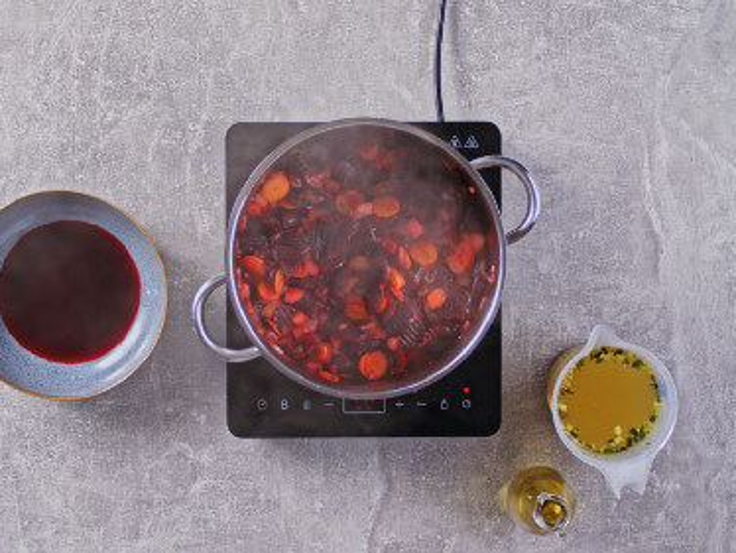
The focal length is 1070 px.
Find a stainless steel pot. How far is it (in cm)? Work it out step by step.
Pixel: (410, 378)
Edges: (201, 339), (536, 189)
Apparent size = √((536 − 201)² + (339 − 189)²) = 367 px
True size ≈ 32.3 cm
Depth = focal length × true size ÷ apparent size = 1070 × 32.3 ÷ 367 = 94.2 cm
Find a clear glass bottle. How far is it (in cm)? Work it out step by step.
Pixel: (540, 500)
Edges: (506, 485), (571, 516)
Apparent size = √((571 − 506)² + (516 − 485)²) = 72 px
True size ≈ 7.2 cm
Depth = focal length × true size ÷ apparent size = 1070 × 7.2 ÷ 72 = 107.0 cm
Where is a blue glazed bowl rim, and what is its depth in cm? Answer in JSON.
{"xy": [121, 213], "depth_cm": 102.9}
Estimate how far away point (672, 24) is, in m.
1.131
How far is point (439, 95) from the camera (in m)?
1.106
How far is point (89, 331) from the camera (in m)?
1.054
